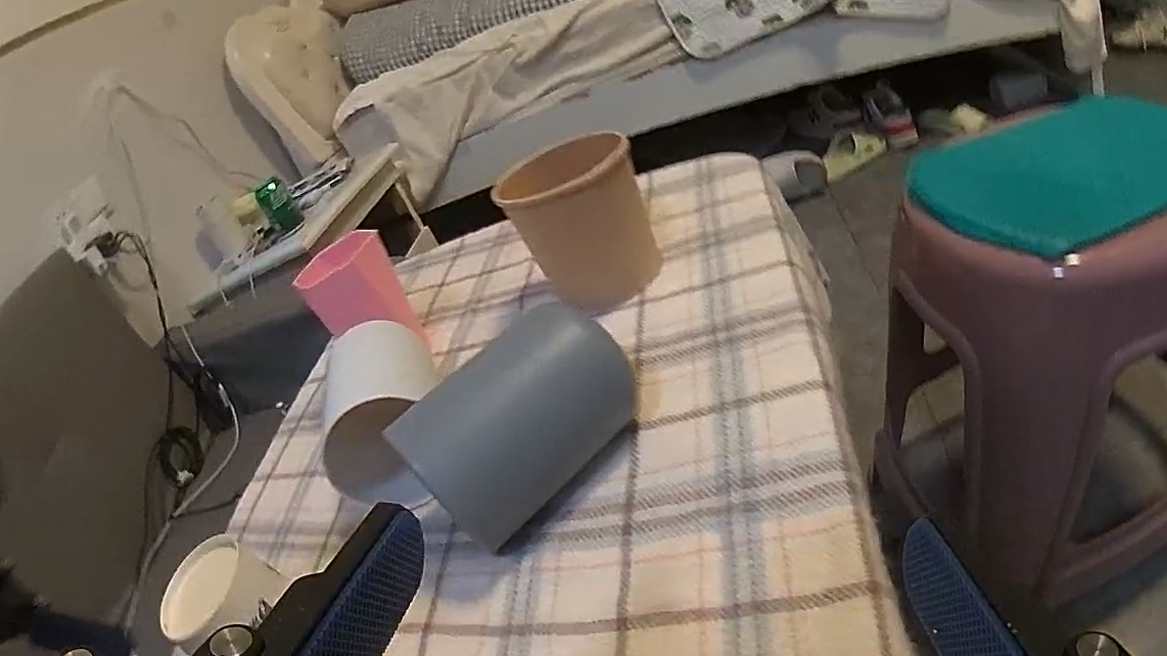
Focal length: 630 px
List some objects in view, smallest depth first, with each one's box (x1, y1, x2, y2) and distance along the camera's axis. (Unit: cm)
1. gray cylindrical bin: [384, 303, 636, 551]; 24.3 cm
2. white paper cup: [322, 321, 438, 505]; 29.4 cm
3. beige plastic bin: [492, 132, 661, 310]; 34.8 cm
4. pink plastic cup: [293, 230, 428, 344]; 36.6 cm

